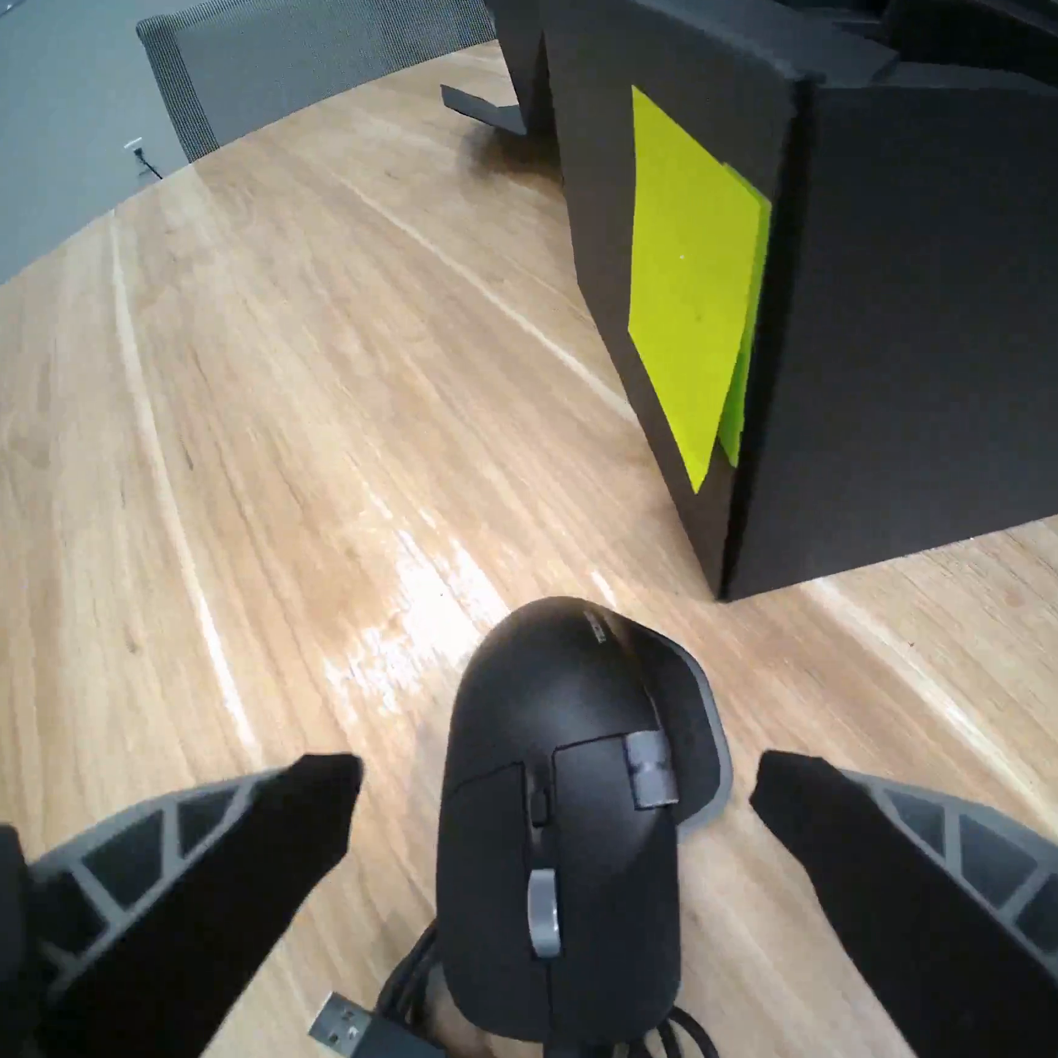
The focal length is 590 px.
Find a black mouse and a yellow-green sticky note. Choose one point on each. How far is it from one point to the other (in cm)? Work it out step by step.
Black mouse: pixel (586, 741), depth ≈ 13.7 cm
Yellow-green sticky note: pixel (700, 225), depth ≈ 12.4 cm
Gap across the image ≈ 11.8 cm
Depth gap = 13.7 - 12.4 = 1.3 cm
Total distance = √(gap across the image² + depth gap²) = √(11.8² + 1.3²) = 11.9 cm
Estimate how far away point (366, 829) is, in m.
0.180
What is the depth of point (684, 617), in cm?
20.4
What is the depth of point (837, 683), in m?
0.185
